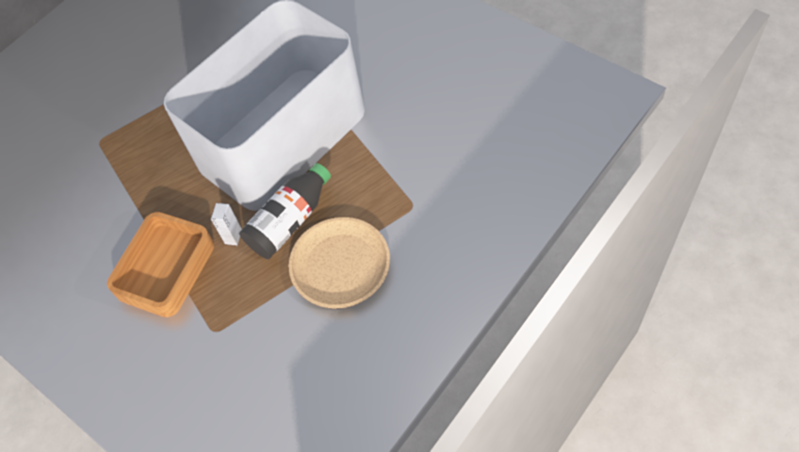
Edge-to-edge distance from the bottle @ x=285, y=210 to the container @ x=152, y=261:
5 centimeters
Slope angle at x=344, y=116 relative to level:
90 degrees
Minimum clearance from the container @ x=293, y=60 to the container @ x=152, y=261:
7 centimeters
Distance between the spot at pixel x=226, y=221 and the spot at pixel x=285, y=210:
8 centimeters
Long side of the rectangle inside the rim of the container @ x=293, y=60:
25 centimeters
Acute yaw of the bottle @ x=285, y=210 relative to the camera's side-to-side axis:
53 degrees
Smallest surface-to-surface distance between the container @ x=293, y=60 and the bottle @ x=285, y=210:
1 centimeter
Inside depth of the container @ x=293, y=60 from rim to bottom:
15 centimeters
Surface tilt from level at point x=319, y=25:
90 degrees
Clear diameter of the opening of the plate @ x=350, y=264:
13 centimeters
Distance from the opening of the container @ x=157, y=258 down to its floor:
3 centimeters
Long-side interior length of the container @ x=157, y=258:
12 centimeters
